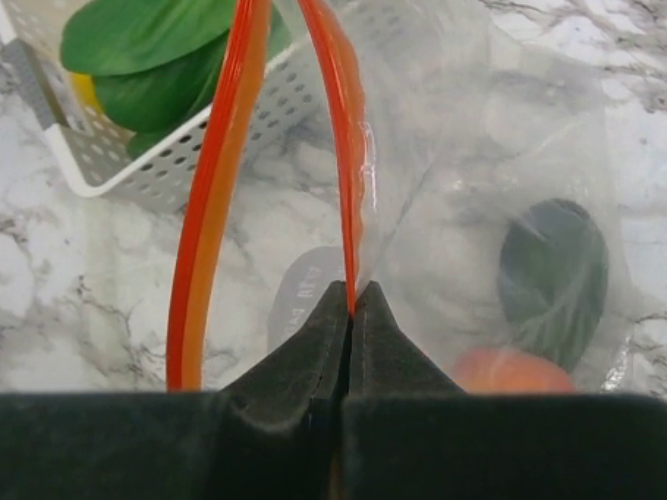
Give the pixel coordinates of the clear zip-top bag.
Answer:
[494,157]

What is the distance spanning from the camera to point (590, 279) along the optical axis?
1.090ft

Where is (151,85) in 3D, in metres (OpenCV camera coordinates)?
(-0.108, -0.098, 0.348)

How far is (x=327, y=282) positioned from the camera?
38.7cm

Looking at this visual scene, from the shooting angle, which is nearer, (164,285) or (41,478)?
(41,478)

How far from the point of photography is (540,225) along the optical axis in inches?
13.64

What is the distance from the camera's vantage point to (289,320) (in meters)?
0.390

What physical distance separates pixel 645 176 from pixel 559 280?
0.085 metres

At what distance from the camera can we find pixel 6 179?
0.489 metres

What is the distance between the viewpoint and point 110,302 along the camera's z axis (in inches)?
17.12

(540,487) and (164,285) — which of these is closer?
(540,487)

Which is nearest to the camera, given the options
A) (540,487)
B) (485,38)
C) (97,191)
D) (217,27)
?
(540,487)

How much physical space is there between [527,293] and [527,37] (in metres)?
0.176

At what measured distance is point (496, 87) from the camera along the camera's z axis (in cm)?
37.6

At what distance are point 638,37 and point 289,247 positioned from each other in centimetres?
27.1

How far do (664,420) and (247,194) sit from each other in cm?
39.7

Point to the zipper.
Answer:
[333,84]

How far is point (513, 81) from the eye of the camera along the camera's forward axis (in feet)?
1.223

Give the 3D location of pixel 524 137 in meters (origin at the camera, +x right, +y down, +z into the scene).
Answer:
(0.124, -0.074, 0.363)
